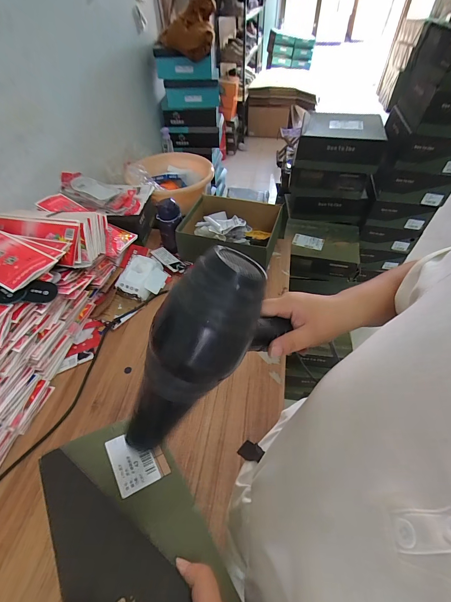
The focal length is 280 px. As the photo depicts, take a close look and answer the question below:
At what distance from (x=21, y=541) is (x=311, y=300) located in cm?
71.2

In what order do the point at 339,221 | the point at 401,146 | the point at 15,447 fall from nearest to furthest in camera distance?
the point at 15,447
the point at 401,146
the point at 339,221

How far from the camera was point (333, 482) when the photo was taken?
7.74 inches

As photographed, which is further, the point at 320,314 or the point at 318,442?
the point at 320,314

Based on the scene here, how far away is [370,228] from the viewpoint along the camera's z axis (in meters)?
1.26

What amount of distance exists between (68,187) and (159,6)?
4.301ft

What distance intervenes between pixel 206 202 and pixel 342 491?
975 millimetres

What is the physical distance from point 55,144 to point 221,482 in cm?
132.4

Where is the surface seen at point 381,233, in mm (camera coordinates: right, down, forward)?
(721, -313, 1279)

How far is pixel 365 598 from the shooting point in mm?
152

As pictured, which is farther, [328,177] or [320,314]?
[328,177]

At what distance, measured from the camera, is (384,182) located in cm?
113.5

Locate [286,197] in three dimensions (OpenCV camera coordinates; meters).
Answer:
(0.338, -0.569, 1.528)

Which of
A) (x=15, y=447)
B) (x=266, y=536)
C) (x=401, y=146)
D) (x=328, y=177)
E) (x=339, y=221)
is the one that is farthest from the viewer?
(x=339, y=221)

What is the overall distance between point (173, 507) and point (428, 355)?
0.30 metres

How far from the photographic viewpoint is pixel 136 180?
3.701ft

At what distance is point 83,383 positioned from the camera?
732mm

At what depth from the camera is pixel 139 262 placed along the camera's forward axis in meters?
0.92

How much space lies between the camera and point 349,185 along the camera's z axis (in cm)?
119.8

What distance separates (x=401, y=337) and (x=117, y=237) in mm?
886

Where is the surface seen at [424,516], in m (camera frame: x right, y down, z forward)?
(0.106, 0.115, 0.147)

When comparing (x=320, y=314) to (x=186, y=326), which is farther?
(x=320, y=314)

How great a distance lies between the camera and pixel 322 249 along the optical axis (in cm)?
120.3
